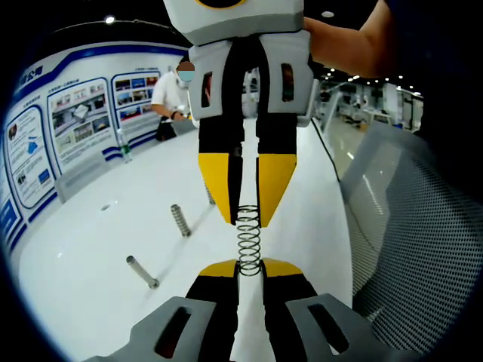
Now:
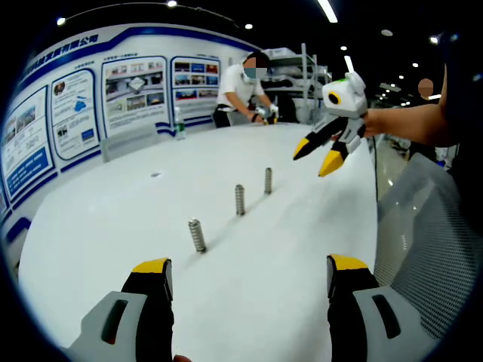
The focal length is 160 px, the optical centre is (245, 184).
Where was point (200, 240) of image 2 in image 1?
[146, 275]
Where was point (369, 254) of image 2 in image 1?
[342, 246]
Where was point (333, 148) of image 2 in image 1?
moved
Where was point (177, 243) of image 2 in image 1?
[131, 281]
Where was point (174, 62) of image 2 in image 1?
[115, 82]
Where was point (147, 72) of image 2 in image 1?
[90, 97]
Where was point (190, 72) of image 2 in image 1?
[131, 88]
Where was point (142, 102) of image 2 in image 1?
[89, 130]
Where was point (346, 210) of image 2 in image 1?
[303, 200]
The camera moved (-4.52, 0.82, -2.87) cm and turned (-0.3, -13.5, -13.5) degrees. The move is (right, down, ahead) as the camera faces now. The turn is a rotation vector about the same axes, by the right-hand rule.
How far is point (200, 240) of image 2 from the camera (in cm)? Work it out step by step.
Same point in image 1: (146, 275)
Lens distortion: too large to triangulate
Estimated depth ≈ 20.0 cm
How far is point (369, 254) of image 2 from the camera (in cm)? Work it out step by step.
Same point in image 1: (342, 246)
Lens distortion: too large to triangulate
Estimated depth ≈ 17.7 cm
